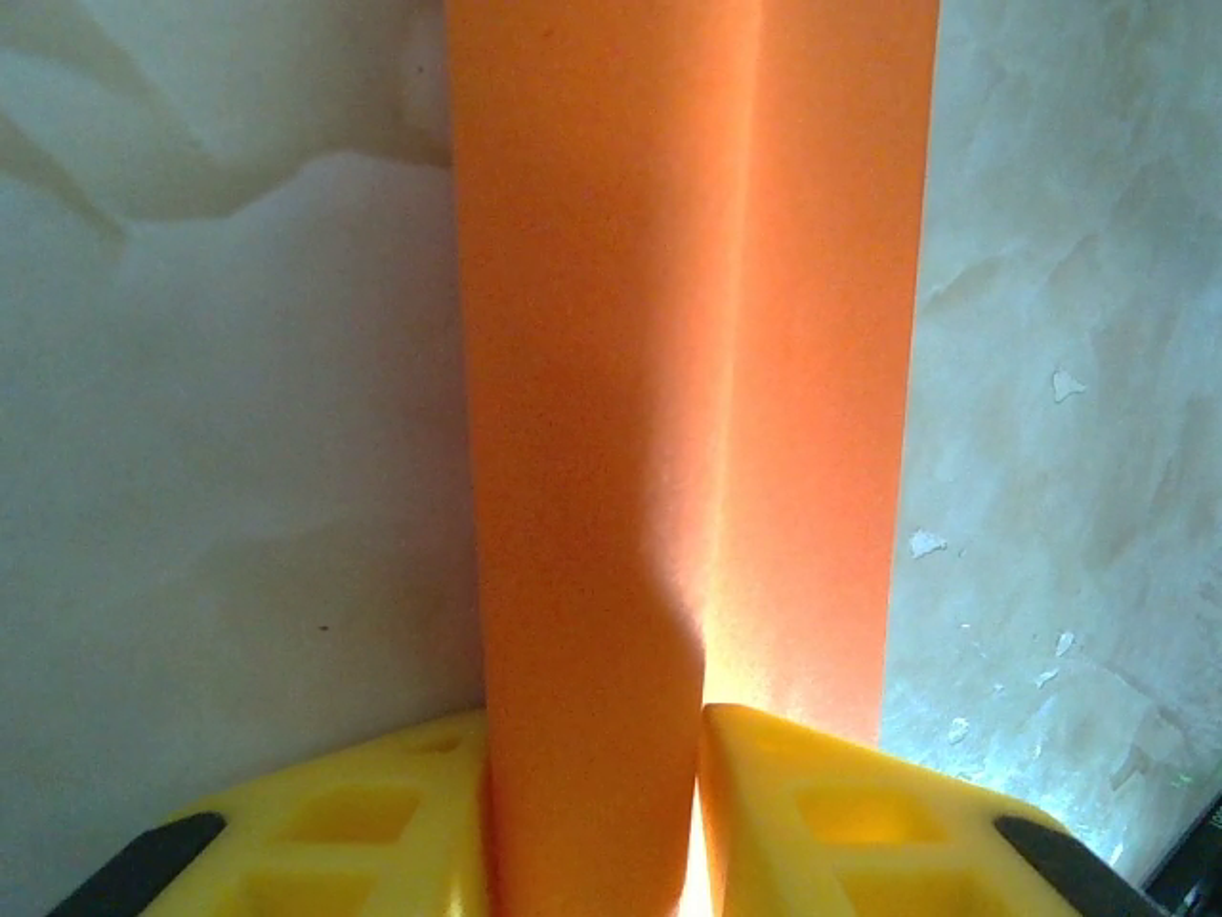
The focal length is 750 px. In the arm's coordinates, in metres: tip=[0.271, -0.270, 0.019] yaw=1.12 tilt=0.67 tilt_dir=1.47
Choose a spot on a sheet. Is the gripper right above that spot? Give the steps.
Sheet: at (669, 383)
Where the gripper would land: (604, 739)
Error right in the picture ≈ -0.010 m, after correcting for the viewing angle (in raw pixels, the point is right of the landing spot)
Error up in the picture ≈ 0.048 m
Picture right, in the arm's axes = (cos(yaw), sin(yaw)) = (cos(1.12), sin(1.12)) = (0.436, 0.900)
Picture up, in the arm's axes = (-sin(yaw), cos(yaw)) = (-0.900, 0.436)
Move = error right × picture right + error up × picture up = -0.010 × (0.436, 0.900) + 0.048 × (-0.900, 0.436) = (-0.048, 0.012) m
Target = tip + move = (0.271, -0.270) + (-0.048, 0.012) = (0.223, -0.258) m
Distance to move = √((-0.048)² + 0.012²) = 0.049 m
Lined up (within 0.02 m)? 0.049 ≥ 0.02, so no
